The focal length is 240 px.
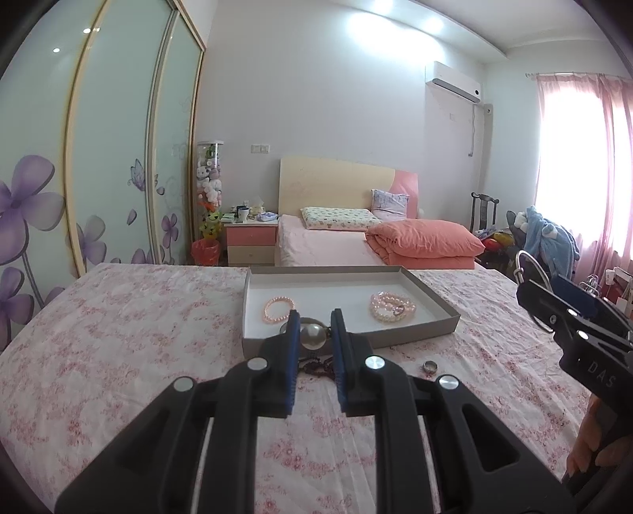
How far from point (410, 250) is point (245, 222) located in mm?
1374

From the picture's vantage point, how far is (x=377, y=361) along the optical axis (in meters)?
0.08

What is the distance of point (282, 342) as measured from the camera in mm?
88

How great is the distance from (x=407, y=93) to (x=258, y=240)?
2.28 metres

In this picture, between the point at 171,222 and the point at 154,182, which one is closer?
the point at 154,182

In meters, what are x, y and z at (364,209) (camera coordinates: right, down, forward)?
(0.501, -0.493, 2.401)

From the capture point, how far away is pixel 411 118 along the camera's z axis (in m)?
2.23

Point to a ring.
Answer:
(429, 368)

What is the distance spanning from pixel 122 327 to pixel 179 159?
75.94 inches

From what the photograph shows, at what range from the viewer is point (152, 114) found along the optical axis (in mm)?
1089

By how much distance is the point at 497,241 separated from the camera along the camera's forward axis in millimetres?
1940

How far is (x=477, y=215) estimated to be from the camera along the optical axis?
7.774 ft

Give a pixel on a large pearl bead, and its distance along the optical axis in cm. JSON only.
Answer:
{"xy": [315, 337], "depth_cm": 11.9}

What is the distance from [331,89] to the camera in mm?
2010

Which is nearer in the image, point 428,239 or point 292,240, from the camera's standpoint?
point 428,239

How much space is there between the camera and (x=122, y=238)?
1031mm

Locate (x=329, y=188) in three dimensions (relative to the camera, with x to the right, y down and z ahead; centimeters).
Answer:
(13.4, -68.3, 230.6)

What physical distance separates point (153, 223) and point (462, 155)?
3.36m

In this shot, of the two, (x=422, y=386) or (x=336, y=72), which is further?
(x=336, y=72)
